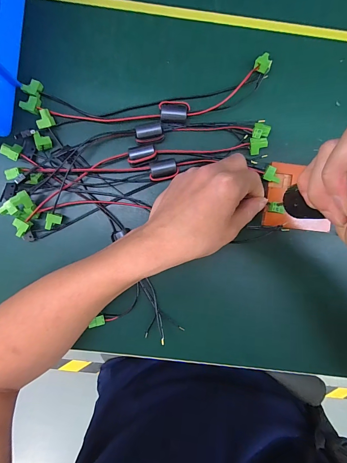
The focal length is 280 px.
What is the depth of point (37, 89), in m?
0.300
